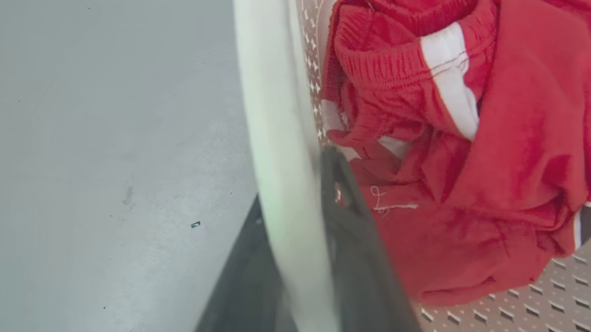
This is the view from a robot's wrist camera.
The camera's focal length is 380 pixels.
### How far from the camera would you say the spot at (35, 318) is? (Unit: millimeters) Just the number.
263

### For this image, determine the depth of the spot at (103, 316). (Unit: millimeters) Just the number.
260

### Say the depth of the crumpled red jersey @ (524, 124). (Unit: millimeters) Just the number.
157

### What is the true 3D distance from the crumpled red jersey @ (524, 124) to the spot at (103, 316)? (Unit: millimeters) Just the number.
270

